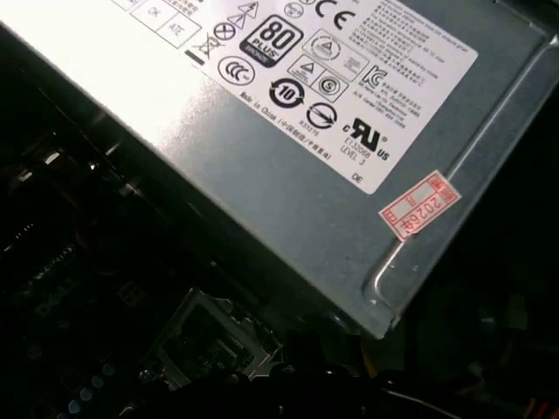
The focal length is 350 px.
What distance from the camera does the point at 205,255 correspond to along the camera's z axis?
0.203 m

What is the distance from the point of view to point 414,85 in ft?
0.230

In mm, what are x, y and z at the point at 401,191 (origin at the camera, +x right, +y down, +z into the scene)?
(22, -4, 63)

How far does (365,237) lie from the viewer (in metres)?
0.060

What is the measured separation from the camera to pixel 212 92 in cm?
6.7

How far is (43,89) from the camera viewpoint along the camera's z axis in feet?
0.436

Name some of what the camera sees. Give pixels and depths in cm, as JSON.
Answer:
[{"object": "power-supply box", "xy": [306, 131], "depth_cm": 6.6}]

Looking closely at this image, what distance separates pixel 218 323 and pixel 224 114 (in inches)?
5.88

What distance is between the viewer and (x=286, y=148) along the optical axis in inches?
2.54

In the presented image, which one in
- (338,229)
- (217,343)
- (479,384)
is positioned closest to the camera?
(338,229)

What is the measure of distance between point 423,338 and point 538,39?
17.2 cm

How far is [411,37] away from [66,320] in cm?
20.5

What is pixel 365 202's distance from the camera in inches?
2.45

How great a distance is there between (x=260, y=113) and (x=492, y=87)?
49mm

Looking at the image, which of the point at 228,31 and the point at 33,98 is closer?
the point at 228,31

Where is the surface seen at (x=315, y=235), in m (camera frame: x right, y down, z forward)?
(0.006, 0.004, 0.060)

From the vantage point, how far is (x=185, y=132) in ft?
0.212

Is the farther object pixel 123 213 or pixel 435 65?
pixel 123 213
